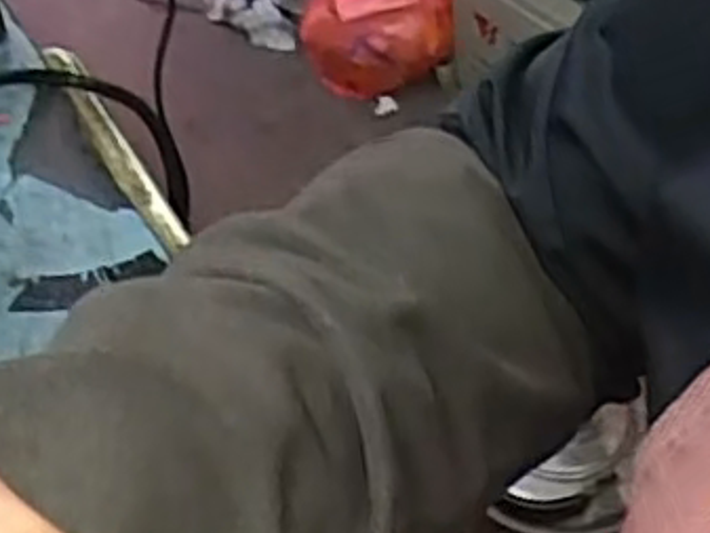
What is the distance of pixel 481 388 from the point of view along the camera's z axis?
331 mm

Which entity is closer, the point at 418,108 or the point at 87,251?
the point at 87,251

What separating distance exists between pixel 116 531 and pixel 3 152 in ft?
0.942

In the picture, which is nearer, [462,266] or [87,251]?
[462,266]

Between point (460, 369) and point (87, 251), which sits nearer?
point (460, 369)

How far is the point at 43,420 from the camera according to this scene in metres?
0.250

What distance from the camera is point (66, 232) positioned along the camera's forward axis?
0.460 metres

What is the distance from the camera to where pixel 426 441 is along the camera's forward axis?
1.038ft

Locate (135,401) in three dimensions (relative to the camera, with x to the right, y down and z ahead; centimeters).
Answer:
(-4.5, 2.8, 26.0)

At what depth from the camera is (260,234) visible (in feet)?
1.113

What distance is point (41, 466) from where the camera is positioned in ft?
0.797

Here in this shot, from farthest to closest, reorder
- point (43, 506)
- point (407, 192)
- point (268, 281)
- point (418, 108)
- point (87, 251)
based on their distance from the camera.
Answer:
point (418, 108)
point (87, 251)
point (407, 192)
point (268, 281)
point (43, 506)

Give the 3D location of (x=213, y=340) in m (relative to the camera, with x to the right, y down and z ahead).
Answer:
(-0.033, 0.017, 0.288)

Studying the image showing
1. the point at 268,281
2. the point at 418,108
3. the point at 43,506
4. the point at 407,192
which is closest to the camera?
the point at 43,506

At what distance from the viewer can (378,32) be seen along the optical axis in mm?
1765

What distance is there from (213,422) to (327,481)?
3.7cm

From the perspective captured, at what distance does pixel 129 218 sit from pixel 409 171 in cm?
15.3

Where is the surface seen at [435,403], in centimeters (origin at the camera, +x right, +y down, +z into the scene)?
(2.1, 3.5, 31.8)

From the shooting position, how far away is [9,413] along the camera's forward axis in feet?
0.818

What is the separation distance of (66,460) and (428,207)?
0.457ft

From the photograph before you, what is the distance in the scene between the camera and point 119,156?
1.760 ft

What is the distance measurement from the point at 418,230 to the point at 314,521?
0.297 feet

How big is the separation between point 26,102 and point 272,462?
29.6 cm
